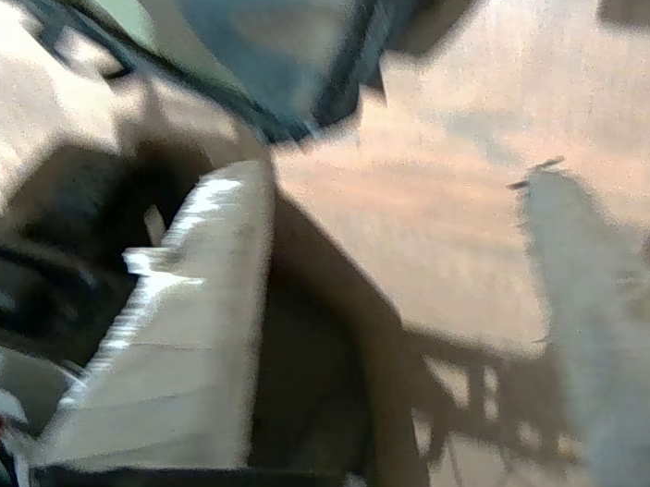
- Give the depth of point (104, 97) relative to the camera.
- 58.0 cm
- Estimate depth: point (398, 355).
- 65.0 cm
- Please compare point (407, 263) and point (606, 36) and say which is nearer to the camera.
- point (606, 36)
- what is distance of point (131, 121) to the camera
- 58.7 cm
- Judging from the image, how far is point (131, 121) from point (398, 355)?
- 36.7 cm
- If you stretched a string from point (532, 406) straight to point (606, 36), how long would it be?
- 39.5 cm
